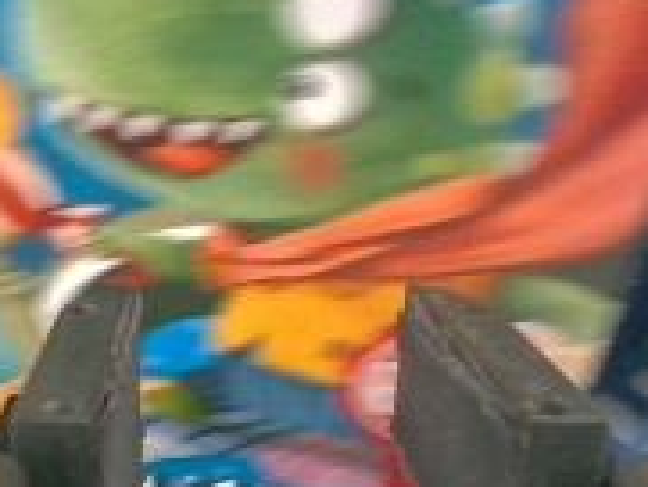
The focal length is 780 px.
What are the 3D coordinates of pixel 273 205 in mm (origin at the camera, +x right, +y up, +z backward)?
(-10, 7, -152)

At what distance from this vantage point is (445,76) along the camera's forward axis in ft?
0.472

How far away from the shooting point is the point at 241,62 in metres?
0.136

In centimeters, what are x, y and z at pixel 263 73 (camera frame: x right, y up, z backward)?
(-1.1, 2.9, -13.8)

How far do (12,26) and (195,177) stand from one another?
4.1 centimetres

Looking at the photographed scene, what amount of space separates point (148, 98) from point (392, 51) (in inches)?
1.68

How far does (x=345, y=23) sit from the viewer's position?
0.445ft

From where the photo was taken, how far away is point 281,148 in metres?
0.146

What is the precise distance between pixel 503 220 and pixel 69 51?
3.50 inches

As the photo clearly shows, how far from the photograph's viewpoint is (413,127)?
148 millimetres

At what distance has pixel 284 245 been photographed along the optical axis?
15.6 cm

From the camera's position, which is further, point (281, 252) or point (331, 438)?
point (331, 438)

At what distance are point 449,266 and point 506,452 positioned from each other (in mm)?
96

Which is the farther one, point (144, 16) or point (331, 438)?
point (331, 438)

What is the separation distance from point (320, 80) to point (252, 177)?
22 mm

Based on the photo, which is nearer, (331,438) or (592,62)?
(592,62)

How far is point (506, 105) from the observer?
14.9 cm

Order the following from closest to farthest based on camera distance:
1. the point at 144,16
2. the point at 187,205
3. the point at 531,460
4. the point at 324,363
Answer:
the point at 531,460 → the point at 144,16 → the point at 187,205 → the point at 324,363

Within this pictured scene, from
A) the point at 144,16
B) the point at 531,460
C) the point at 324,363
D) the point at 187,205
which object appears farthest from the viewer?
the point at 324,363

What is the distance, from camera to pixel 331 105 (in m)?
0.143

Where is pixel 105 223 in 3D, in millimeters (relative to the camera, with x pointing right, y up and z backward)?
(-43, 4, -148)

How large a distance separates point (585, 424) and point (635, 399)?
0.852ft

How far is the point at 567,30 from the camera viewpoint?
14.3cm
